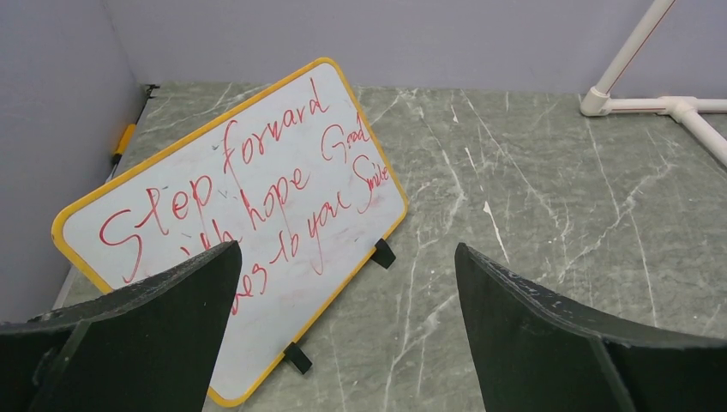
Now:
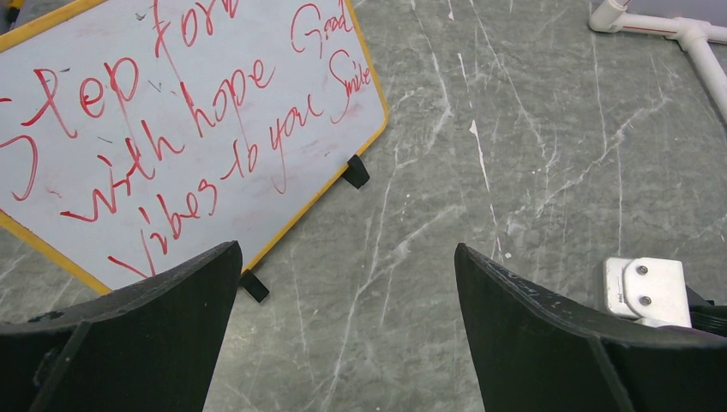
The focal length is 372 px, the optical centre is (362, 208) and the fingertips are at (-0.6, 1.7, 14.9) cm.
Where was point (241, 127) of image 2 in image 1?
[285, 220]
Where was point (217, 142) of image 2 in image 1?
[266, 233]
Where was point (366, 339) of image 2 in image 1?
[404, 409]
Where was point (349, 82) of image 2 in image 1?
[370, 179]
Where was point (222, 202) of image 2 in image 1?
[271, 283]
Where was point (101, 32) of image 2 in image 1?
[189, 160]
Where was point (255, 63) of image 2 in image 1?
[295, 171]
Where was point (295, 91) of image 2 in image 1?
[326, 189]
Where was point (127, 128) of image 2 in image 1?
[202, 225]
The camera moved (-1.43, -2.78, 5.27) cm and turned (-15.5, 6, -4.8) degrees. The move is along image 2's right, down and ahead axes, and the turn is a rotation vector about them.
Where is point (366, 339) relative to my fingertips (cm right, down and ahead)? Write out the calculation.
Match in image 1: (404, 409)
Lens distortion: small
With the camera's turn undone = (404, 409) rotated by (15.5, -6, 4.8) degrees = (351, 294)
Parallax in y = 294 - 339 = -45 px
Pixels from centre = 294 - 208 = 86 px
Depth = (focal length * move down - pixels from centre * move ahead) / parallax = (372 * (-2.78) - 86 * 5.27) / (-45) = (-1034.16 - 453.22) / (-45) = -1487.38 / (-45) = 33.1 cm
Right of the camera = (x - centre x) * depth / focal length = (366 - 362) * 33.1 / 372 = 0.4 cm
Down from the camera = (y - centre y) * depth / focal length = (339 - 208) * 33.1 / 372 = 11.7 cm
From the fingertips = (right, down, depth) - fingertips = (0.4, 11.7, 33.1) - (-0.6, 1.7, 14.9) = (1.0, 10.0, 18.2) cm
Between the fingers? no
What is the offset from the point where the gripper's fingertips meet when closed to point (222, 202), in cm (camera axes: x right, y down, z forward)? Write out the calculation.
Match in image 1: (271, 283)
Lens distortion: small
With the camera's turn undone = (271, 283) rotated by (15.5, -6, 4.8) degrees = (228, 172)
Parallax in y = 172 - 202 = -30 px
Pixels from centre = 172 - 208 = -36 px
Depth = (focal length * move down - pixels from centre * move ahead) / parallax = (372 * (-2.78) - (-36) * 5.27) / (-30) = (-1034.16 - (-189.72)) / (-30) = -844.44 / (-30) = 28.1 cm
Right of the camera = (x - centre x) * depth / focal length = (222 - 362) * 28.1 / 372 = -10.6 cm
Down from the camera = (y - centre y) * depth / focal length = (202 - 208) * 28.1 / 372 = -0.5 cm
From the fingertips = (right, down, depth) - fingertips = (-10.6, -0.5, 28.1) - (-0.6, 1.7, 14.9) = (-10.0, -2.2, 13.2) cm
Between the fingers? no
